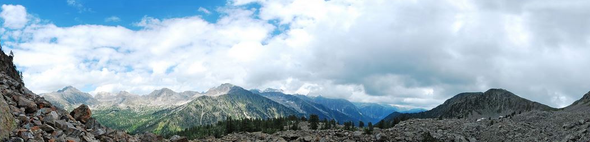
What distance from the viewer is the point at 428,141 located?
43338mm

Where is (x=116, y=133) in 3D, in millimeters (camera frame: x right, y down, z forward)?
(-12162, 4253, 21469)

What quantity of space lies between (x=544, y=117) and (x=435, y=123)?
40597 millimetres

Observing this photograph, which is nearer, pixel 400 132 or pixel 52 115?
pixel 52 115

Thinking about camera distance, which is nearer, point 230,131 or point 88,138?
point 88,138

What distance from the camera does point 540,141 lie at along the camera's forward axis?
39.4 meters

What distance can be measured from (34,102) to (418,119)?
6564cm

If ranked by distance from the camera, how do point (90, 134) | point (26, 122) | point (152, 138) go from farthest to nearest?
point (152, 138)
point (90, 134)
point (26, 122)

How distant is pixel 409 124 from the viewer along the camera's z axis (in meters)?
57.3

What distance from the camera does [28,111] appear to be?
17246 mm

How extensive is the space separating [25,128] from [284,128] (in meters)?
57.0

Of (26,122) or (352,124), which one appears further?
(352,124)

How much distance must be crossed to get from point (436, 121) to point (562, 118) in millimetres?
28711

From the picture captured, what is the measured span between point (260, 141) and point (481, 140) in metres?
33.0

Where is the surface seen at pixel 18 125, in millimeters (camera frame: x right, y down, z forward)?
(-12749, 2510, 14394)

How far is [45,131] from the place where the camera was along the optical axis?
601 inches

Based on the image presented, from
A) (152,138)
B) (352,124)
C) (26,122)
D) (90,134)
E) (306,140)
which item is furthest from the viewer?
(352,124)

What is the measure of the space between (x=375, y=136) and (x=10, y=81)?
37.0m

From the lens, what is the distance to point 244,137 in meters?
42.6

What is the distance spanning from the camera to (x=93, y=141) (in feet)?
55.2

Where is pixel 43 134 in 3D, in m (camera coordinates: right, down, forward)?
(-11.64, 2.93, 14.46)

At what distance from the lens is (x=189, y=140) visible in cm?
3482

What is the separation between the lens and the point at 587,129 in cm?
3427
